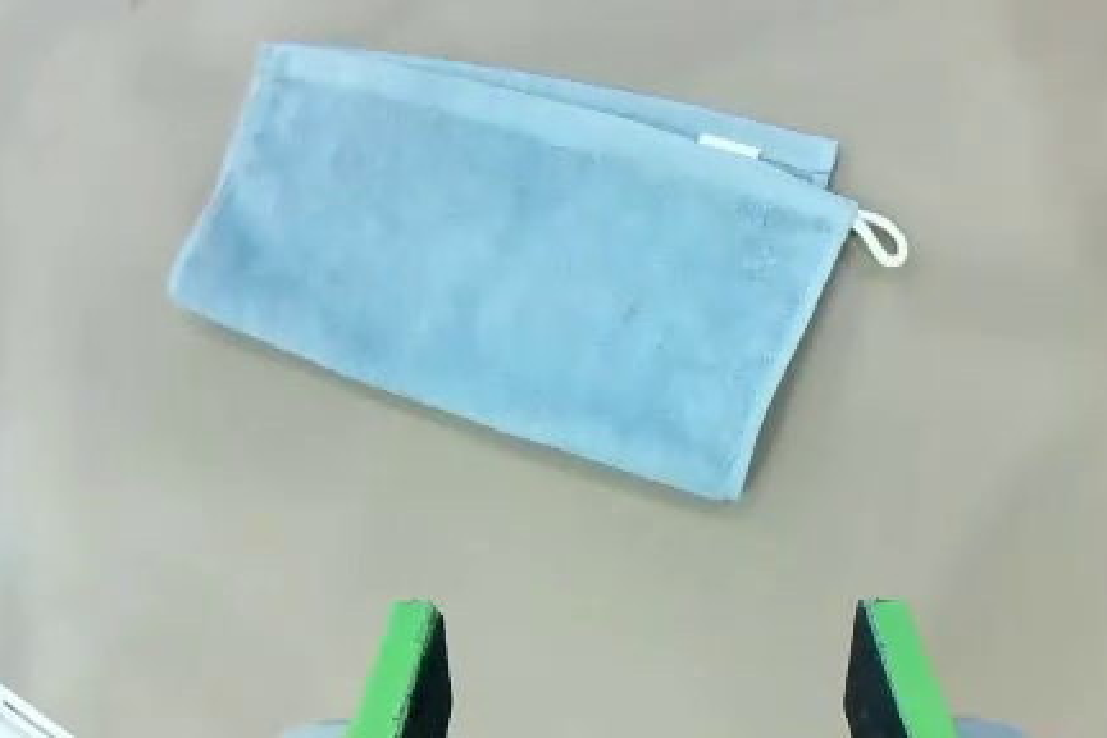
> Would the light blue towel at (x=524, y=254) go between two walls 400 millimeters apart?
yes
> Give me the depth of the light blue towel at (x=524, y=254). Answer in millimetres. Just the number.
459
